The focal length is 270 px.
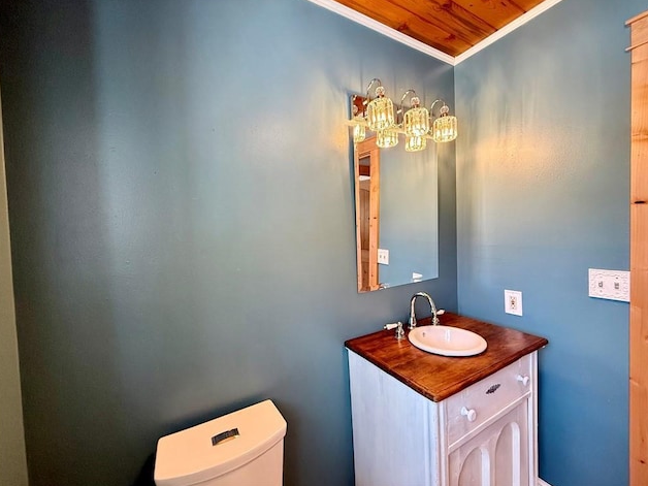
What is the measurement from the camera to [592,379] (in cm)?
122

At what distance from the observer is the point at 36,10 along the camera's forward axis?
0.79 m

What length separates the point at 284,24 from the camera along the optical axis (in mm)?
1148

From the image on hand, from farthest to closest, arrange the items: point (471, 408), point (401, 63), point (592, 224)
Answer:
point (401, 63) → point (592, 224) → point (471, 408)

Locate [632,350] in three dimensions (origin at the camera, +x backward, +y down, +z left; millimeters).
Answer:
(-1104, 435, -1252)

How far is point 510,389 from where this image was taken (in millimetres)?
1136

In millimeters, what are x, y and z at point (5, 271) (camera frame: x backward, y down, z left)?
(-740, 78, 867)

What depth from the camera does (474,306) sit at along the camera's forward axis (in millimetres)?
1676

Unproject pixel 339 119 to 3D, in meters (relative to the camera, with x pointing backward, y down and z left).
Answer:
(-1.29, -0.59, -0.08)

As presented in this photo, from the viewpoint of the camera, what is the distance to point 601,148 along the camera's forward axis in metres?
1.15

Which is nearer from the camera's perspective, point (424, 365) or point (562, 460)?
point (424, 365)

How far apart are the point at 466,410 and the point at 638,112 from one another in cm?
131

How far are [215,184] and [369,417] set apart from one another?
46.7 inches

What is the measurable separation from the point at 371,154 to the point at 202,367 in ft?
3.96

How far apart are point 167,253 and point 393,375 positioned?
3.10 feet

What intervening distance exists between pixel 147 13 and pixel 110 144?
1.54 feet

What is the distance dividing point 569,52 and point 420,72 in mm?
655

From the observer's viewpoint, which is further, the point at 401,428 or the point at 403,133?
the point at 403,133

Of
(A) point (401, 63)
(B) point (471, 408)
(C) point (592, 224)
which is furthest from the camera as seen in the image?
(A) point (401, 63)

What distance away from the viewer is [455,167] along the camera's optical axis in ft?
5.65

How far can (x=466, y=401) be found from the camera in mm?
984

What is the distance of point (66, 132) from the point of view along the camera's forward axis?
819mm
